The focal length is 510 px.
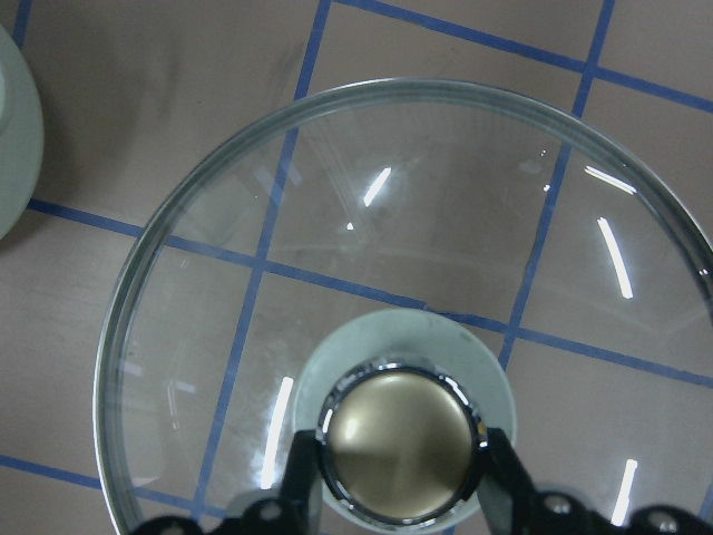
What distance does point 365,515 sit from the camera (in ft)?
0.455

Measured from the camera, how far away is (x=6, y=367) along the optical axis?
1.514 ft

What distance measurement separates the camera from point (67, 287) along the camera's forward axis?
17.90 inches

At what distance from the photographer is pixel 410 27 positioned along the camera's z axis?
43.8cm

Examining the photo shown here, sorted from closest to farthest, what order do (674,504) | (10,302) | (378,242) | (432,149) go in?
(432,149)
(378,242)
(10,302)
(674,504)

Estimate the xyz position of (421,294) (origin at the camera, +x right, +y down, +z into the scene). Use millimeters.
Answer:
(52, 27, 456)

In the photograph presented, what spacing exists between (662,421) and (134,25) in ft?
1.935

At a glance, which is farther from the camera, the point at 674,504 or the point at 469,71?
the point at 674,504

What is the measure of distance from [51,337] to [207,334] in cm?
16.5

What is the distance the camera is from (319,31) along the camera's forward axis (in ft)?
1.431

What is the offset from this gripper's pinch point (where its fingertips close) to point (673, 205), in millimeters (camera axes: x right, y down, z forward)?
(102, -81, 28)

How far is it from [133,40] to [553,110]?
0.382 m

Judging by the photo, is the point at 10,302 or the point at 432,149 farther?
the point at 10,302

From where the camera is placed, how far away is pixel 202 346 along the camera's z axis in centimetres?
40.5

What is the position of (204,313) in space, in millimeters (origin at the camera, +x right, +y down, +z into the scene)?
(-124, 39, 403)

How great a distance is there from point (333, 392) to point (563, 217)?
33.9 centimetres

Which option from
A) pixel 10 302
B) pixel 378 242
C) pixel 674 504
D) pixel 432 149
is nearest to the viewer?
pixel 432 149

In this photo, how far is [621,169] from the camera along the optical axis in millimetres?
186

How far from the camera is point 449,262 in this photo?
0.441 m

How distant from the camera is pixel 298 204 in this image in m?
0.395

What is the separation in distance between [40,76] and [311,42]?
23.2 centimetres

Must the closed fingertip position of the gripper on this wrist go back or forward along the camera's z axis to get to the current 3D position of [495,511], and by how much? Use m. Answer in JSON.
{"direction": "back", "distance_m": 0.026}

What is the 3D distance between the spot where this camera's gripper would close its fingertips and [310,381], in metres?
0.036

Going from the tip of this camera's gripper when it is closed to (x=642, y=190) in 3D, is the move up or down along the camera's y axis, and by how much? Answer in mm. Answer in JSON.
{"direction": "up", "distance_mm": 87}

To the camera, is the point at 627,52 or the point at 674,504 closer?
the point at 627,52

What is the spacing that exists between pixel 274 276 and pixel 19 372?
25.8 centimetres

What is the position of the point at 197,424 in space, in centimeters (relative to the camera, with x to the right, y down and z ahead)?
(-13.0, 12.5, 40.3)
